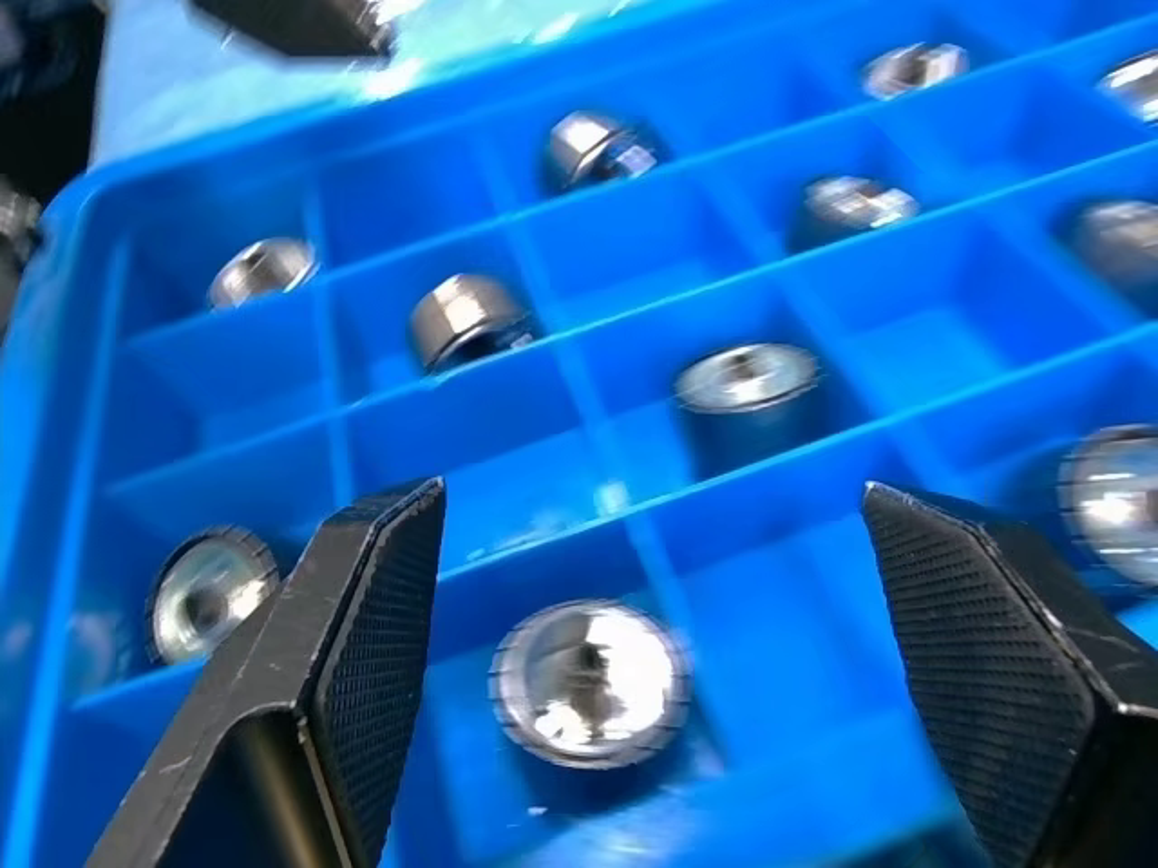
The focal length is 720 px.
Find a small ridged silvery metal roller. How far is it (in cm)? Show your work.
Position in the image: (746, 398)
Edges: (685, 423), (819, 380)
Size in the image = √((819 − 685)² + (423 − 380)²) = 141 px
True size ≈ 3.0 cm
Depth = focal length × true size / size in the image = 720 × 3.0 / 141 = 15.3 cm
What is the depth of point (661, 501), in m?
0.136
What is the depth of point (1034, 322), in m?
0.164
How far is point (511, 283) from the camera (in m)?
0.192
